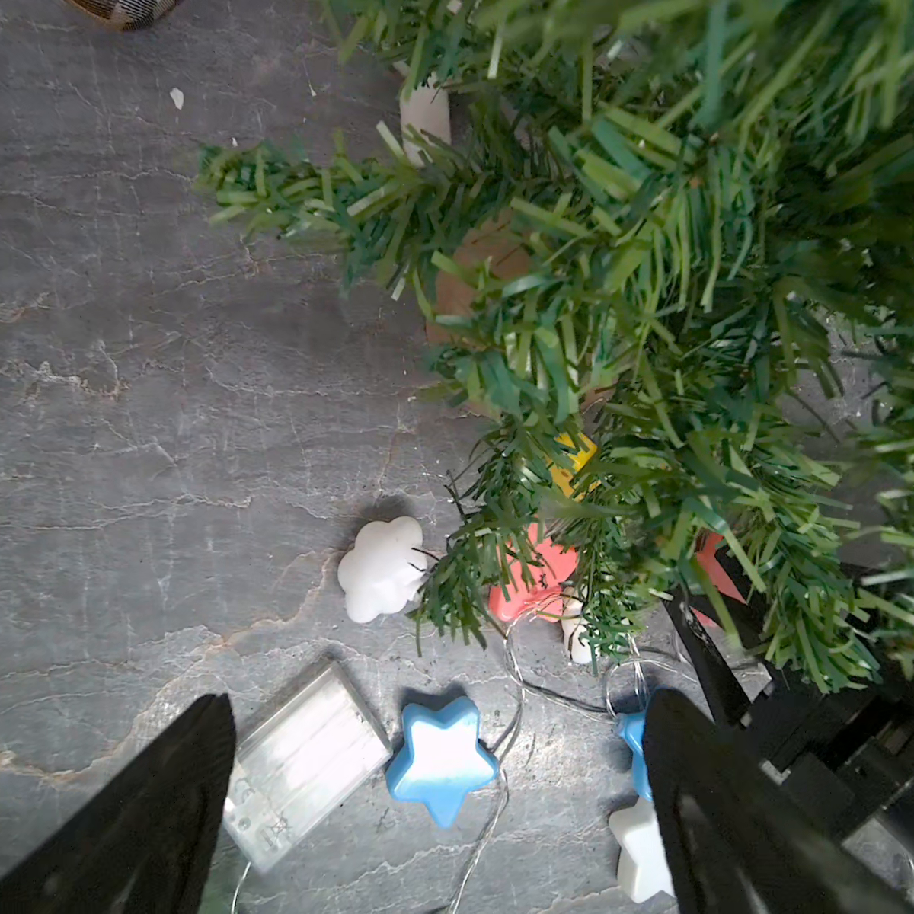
**Question:** whats the distance to the blue star bulb at (443, 763) from the gripper fingers
A: 32.1 centimeters
B: 21.2 centimeters
**Answer:** B: 21.2 centimeters

**Question:** In the left-right direction, how far is the white soft toy at (382, 569) from the fingers?
A: 2.8 centimeters left
B: 2.8 centimeters right
**Answer:** A: 2.8 centimeters left

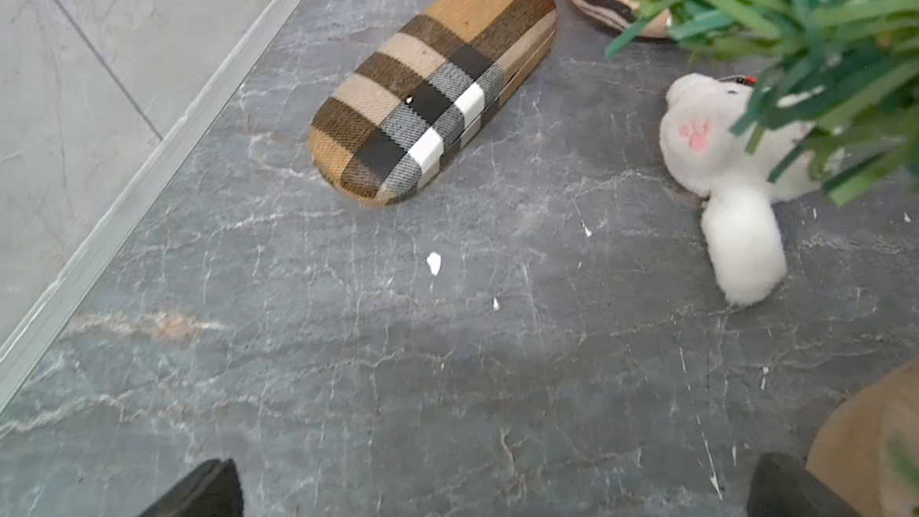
**Question:** whats the distance to the white soft toy from the gripper fingers
A: 3.0 centimeters
B: 16.8 centimeters
C: 9.5 centimeters
D: 5.3 centimeters
**Answer:** B: 16.8 centimeters

